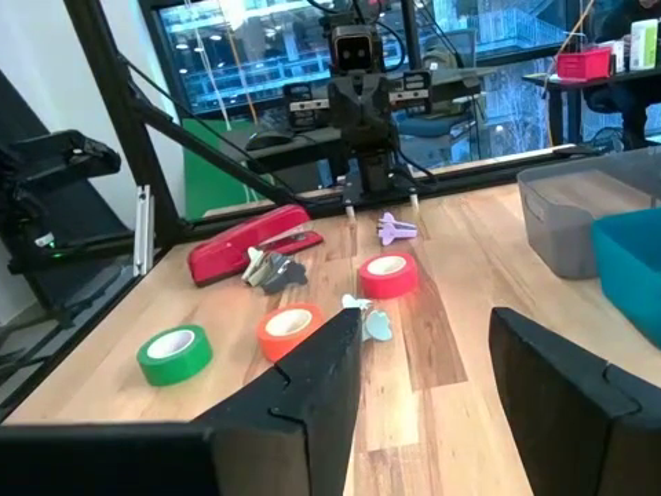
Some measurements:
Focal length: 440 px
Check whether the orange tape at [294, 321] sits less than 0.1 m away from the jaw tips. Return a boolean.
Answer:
false
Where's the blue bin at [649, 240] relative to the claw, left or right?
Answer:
Right for the blue bin at [649, 240].
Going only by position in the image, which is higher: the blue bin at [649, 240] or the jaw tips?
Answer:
The blue bin at [649, 240] is higher in the image.
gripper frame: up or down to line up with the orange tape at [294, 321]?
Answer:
It's down.
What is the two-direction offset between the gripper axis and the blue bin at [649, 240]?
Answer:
Move 9.1 in right and 3.2 in down.
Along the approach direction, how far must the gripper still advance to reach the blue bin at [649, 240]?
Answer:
11.5 in.
